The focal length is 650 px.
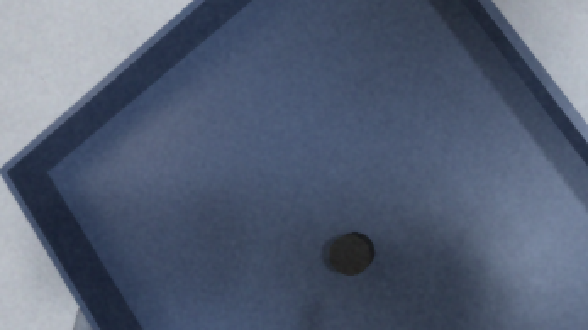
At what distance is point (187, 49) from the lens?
306 mm

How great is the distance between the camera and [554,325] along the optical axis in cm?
27.0

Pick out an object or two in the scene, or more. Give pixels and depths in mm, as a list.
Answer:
- cap [351,253]: 274 mm
- tray [458,220]: 280 mm

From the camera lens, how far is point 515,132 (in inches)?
10.83

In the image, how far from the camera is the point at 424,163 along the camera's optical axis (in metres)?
0.28

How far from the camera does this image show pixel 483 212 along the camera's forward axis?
0.28 metres

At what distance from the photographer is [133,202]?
0.32 m

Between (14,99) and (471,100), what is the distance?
22.9 cm

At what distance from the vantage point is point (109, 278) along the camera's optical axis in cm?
31.7

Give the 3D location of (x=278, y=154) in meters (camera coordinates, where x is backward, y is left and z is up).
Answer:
(-0.299, 0.007, 0.004)

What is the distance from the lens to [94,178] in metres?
0.32

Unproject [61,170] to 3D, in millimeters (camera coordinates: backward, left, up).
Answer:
(-327, 120, -2)
